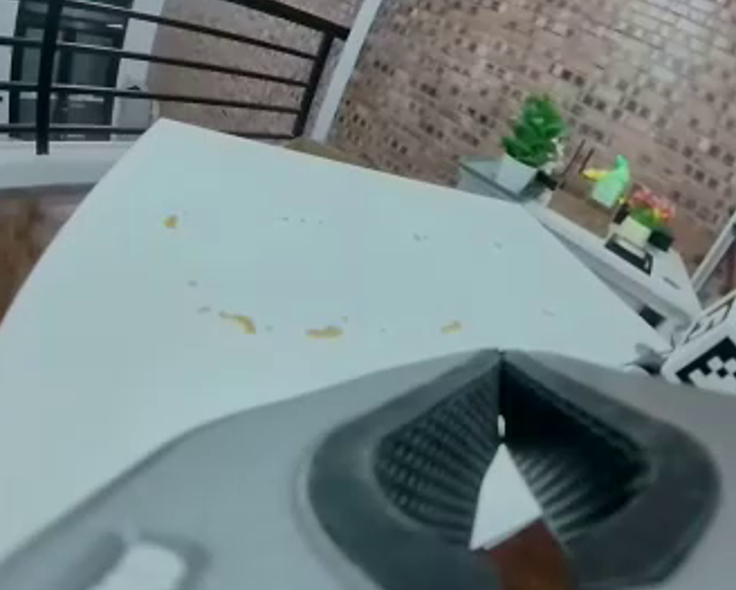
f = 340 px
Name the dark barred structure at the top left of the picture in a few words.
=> a black metal railing
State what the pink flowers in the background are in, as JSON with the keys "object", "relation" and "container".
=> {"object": "pink flowers", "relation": "in", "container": "white pot"}
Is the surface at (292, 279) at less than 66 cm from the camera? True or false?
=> True
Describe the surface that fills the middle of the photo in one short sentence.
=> It is a plain white tabletop with a few yellowish-brown stains on it.
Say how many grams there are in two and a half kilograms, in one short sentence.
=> There are 2,500 grams in two and a half kilograms.
